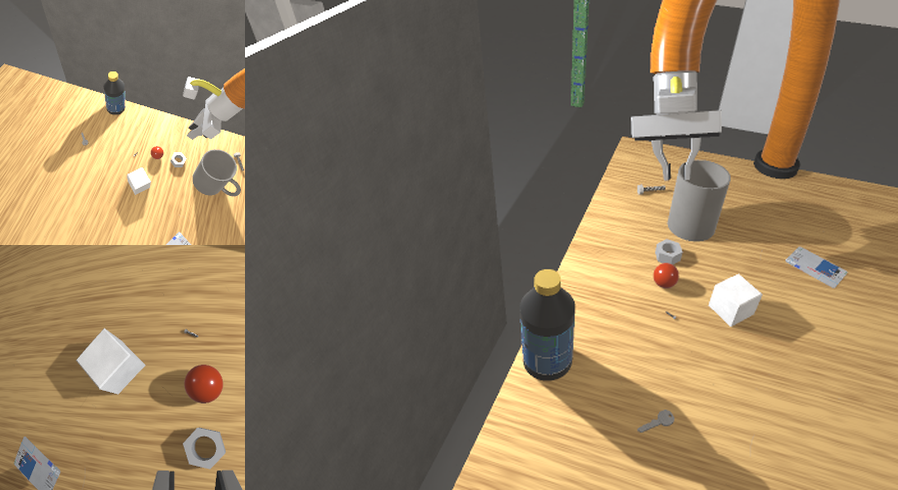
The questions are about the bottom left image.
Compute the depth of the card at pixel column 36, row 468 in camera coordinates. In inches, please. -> 13.4 inches from the camera.
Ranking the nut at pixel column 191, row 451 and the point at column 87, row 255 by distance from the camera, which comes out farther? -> Looks like the point at column 87, row 255.
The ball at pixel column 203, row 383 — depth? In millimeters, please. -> Its depth is about 227 millimeters.
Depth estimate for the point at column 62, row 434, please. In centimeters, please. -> 33.0 centimeters from the camera.
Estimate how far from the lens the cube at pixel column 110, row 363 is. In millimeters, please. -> It's about 264 millimeters away.
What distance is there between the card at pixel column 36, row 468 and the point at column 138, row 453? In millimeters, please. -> About 166 millimeters.
